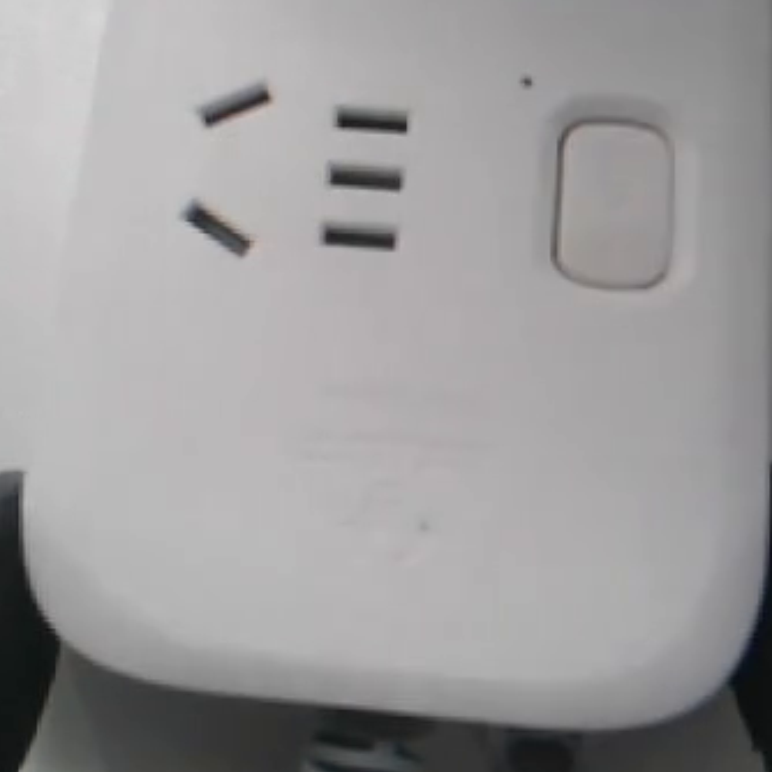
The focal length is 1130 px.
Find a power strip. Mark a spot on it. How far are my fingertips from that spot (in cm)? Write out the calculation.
Where the fingertips would meet: pixel (400, 596), depth ≈ 12.0 cm
Power strip: pixel (389, 324), depth ≈ 11.0 cm
Forward = object depth − fingertip depth = 11.0 − 12.0 = -1.0 cm
Right of the fingertips ≈ -0.1 cm
Down from the fingertips ≈ -2.9 cm
Straight-line distance = √(forward² + right² + down²) = √((-1.0)² + (-0.1)² + (-2.9)²) = 3.1 cm
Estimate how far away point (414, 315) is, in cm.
11.1
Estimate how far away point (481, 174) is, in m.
0.116
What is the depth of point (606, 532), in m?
0.105
